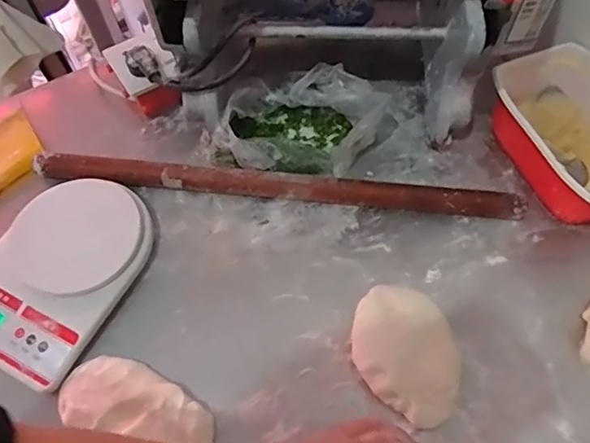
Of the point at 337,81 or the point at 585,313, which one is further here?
the point at 337,81

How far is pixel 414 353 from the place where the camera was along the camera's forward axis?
0.487m

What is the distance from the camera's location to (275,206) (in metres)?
0.595

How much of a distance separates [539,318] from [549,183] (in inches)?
5.67

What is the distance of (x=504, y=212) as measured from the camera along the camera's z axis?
57.4 centimetres

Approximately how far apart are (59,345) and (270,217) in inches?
10.15

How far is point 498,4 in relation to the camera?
0.419m

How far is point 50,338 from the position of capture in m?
0.503

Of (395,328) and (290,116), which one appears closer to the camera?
(395,328)

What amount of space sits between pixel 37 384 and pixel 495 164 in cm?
56.2

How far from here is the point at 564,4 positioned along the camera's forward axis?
599 millimetres

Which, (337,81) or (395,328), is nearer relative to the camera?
(395,328)

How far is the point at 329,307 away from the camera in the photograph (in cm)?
53.7

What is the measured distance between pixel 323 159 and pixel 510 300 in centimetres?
25.9

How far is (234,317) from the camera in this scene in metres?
0.537

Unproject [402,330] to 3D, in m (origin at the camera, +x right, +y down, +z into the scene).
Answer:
(0.106, 0.107, 0.499)

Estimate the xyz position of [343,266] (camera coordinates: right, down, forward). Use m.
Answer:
(0.053, 0.050, 0.561)

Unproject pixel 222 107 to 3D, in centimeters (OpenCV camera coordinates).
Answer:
(-8.6, -13.5, 60.1)

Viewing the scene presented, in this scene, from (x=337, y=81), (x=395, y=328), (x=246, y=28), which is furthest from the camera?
(x=337, y=81)

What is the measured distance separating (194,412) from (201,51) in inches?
14.65

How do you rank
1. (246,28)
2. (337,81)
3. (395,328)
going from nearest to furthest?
1. (395,328)
2. (246,28)
3. (337,81)

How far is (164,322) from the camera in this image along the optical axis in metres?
0.533

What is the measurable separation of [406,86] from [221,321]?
392 mm
